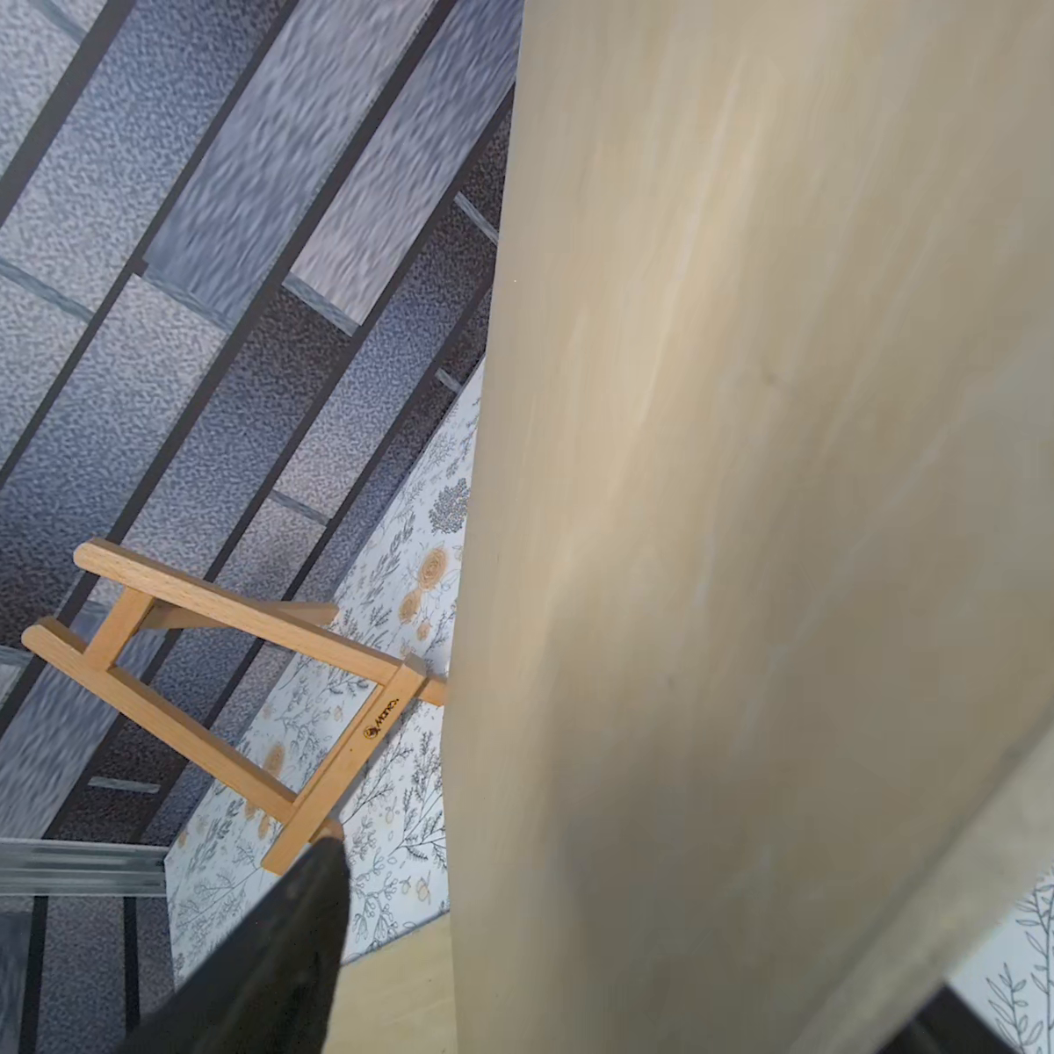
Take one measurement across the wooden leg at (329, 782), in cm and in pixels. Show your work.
Real size ≈ 19.2 cm
Edge pixels: (267, 869), (419, 658)
Apparent size = √((419 - 267)² + (869 - 658)²) = 260 px
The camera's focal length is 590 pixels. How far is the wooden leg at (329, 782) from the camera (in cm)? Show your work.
Depth = focal length · real size / apparent size = 590 · 19.2 / 260 = 43.6 cm
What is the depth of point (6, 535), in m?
0.526
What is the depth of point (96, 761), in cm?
64.3
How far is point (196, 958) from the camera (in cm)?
57.0
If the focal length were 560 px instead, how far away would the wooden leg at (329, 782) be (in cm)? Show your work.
Depth = focal length · real size / apparent size = 560 · 19.2 / 260 = 41.4 cm
